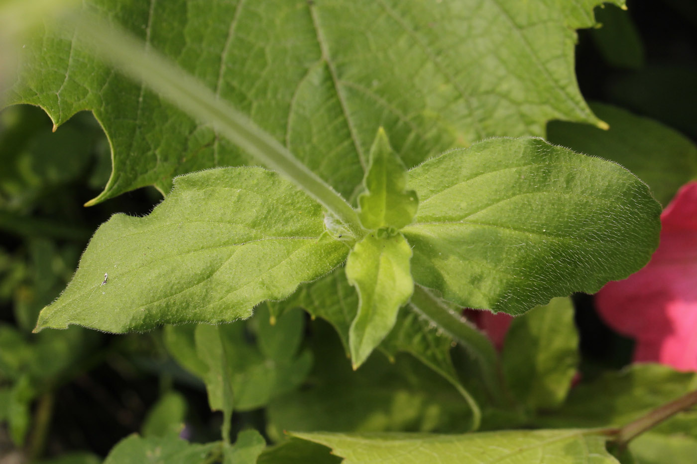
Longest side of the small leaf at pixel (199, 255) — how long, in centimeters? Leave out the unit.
5.2
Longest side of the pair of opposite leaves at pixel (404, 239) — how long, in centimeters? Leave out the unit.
11.1
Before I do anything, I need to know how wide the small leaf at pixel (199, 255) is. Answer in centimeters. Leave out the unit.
2.6
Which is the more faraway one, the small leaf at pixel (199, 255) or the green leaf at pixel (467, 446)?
green leaf
